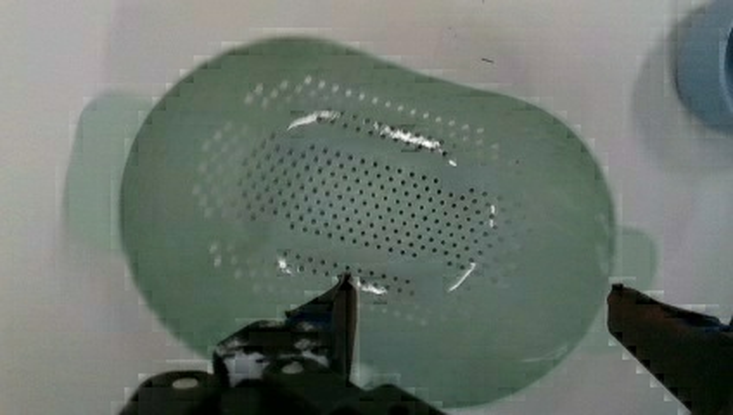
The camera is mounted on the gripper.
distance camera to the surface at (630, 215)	31.8 centimetres
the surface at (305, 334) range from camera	11.9 centimetres
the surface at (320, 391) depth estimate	9.4 centimetres
